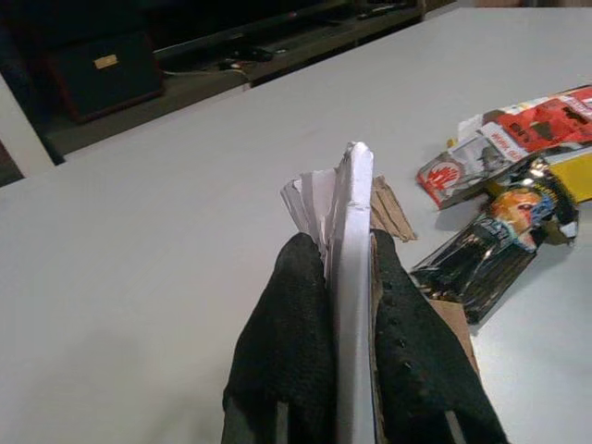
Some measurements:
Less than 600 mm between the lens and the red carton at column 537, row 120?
yes
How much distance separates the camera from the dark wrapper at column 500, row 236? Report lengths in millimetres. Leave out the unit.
213
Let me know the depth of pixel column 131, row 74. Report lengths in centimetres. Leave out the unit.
82.3
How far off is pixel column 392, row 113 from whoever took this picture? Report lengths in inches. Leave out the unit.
17.2
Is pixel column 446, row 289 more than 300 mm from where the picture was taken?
no
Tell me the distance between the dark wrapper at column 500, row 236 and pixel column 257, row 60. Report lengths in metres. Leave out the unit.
0.961
